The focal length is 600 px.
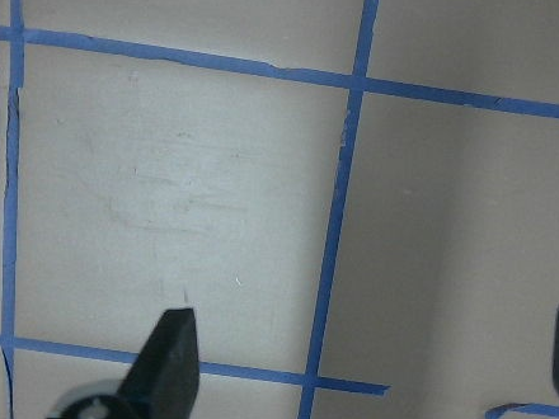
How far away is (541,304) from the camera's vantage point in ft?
1.47

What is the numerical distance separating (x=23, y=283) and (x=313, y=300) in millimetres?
221

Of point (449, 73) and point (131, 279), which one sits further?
point (131, 279)

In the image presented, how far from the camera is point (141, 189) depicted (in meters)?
0.45

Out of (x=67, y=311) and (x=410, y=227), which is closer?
(x=410, y=227)

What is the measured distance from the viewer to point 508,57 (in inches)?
15.69

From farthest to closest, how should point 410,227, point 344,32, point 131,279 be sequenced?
point 131,279 > point 410,227 > point 344,32

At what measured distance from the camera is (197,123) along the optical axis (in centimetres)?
43.0

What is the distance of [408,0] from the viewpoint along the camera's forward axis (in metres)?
0.39

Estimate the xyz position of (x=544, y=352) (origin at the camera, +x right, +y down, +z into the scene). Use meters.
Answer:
(0.208, 0.113, 0.458)

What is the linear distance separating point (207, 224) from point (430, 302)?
18.0cm

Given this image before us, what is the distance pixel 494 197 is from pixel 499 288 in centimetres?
7.3

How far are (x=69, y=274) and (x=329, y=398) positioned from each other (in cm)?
22.4

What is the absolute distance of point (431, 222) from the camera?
43.6 centimetres

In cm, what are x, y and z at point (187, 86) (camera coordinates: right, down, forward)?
(-6.5, -8.7, 42.3)

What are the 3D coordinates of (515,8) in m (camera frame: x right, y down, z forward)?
(0.161, -0.138, 0.389)

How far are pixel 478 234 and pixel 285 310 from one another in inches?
6.22

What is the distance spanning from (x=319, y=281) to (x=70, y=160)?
203 millimetres

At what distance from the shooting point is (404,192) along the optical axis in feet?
1.42

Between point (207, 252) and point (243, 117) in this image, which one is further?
point (207, 252)

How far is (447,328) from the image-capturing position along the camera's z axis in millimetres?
459

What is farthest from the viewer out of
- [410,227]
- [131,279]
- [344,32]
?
[131,279]

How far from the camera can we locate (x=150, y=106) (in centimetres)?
42.9
